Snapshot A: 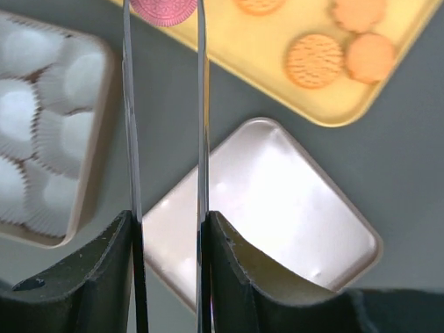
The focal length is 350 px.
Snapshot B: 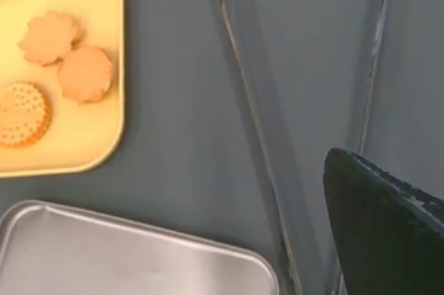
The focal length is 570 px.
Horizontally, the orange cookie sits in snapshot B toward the left.
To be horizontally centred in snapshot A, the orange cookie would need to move left.
